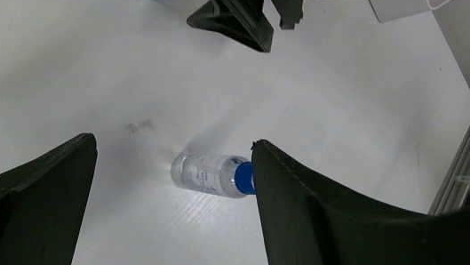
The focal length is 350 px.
<question>Is the small bottle near [218, 175] leftwards compared to the claw?</question>
<answer>no</answer>
<question>Work out how far the small bottle near [218, 175] is from the camera's viewpoint. Answer in millimeters.</question>
<answer>roughly 256 mm</answer>
